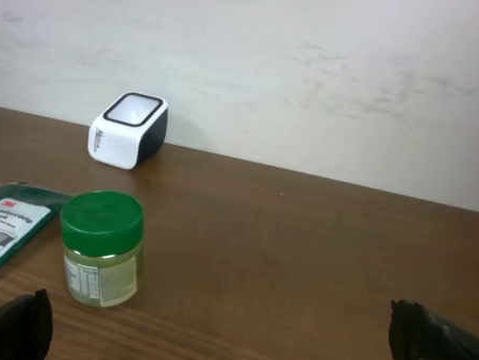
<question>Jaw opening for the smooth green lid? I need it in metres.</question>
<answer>0.061</answer>
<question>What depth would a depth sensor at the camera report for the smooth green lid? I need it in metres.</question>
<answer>0.277</answer>
